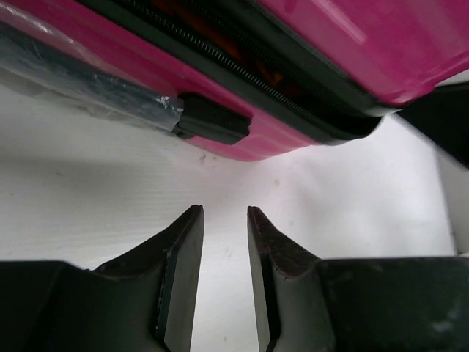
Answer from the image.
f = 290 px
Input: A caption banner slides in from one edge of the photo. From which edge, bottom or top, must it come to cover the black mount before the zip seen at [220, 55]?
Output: bottom
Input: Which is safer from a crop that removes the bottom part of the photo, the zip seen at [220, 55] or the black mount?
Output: the zip
